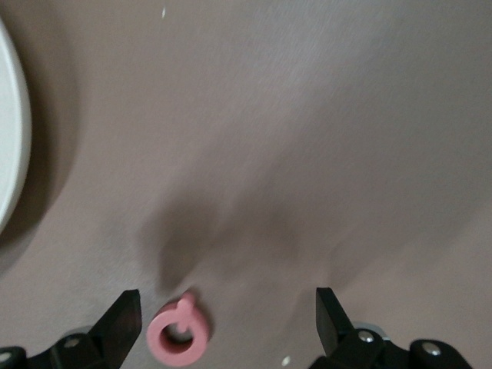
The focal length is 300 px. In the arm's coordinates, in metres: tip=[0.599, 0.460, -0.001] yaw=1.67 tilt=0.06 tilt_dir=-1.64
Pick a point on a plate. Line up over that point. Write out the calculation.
Plate: at (14, 99)
Spot straight below the gripper: (228, 293)
Gap right in the image ≈ -0.091 m
Gap up in the image ≈ 0.103 m
Image right, in the arm's axes = (cos(yaw), sin(yaw)) = (cos(1.67), sin(1.67)) = (-0.099, 0.995)
Image up, in the arm's axes = (-sin(yaw), cos(yaw)) = (-0.995, -0.099)
Move = gap right × image right + gap up × image up = -0.091 × (-0.099, 0.995) + 0.103 × (-0.995, -0.099) = (-0.093, -0.101) m
Target = tip + move = (0.599, 0.460) + (-0.093, -0.101) = (0.506, 0.359) m
Distance to move = √((-0.093)² + (-0.101)²) = 0.137 m
Lined up already (within 0.02 m)? 0.137 ≥ 0.02, so no
